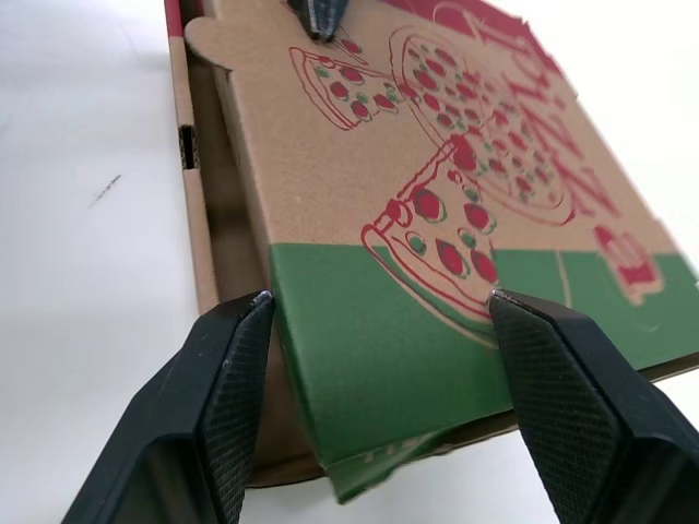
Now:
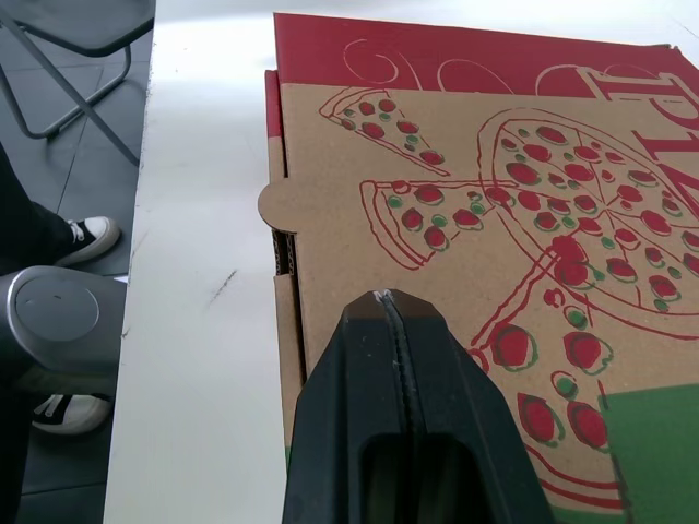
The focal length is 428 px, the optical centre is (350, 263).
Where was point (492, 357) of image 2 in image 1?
[414, 209]
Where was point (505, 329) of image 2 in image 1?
[421, 191]
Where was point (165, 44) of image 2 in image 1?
out of view
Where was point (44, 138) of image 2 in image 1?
out of view
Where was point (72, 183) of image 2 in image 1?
out of view
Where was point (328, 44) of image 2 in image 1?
out of view
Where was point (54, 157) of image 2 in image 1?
out of view
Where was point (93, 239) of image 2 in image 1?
out of view
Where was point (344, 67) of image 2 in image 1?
out of view
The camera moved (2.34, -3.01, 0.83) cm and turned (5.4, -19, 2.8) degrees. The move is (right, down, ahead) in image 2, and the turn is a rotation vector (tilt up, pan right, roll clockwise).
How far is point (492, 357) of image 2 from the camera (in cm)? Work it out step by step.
Match in image 1: (414, 209)
Lens distortion: small
With the camera's turn undone = (414, 209) rotated by (-5.4, 19, -2.8) degrees = (569, 239)
Shift in y = 239 - 357 = -118 px
Pixels from centre = 239 - 263 = -24 px
Depth = (focal length · move down - pixels from centre · move ahead) / shift = (428 · (-3.01) - (-24) · 0.83) / (-118) = (-1288.28 - (-19.92)) / (-118) = -1268.36 / (-118) = 10.7 cm
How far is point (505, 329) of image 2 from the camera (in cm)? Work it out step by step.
Match in image 1: (421, 191)
Lens distortion: small
With the camera's turn undone = (421, 191) rotated by (-5.4, 19, -2.8) degrees = (576, 219)
Shift in y = 219 - 329 = -110 px
Pixels from centre = 219 - 263 = -44 px
Depth = (focal length · move down - pixels from centre · move ahead) / shift = (428 · (-3.01) - (-44) · 0.83) / (-110) = (-1288.28 - (-36.52)) / (-110) = -1251.76 / (-110) = 11.4 cm
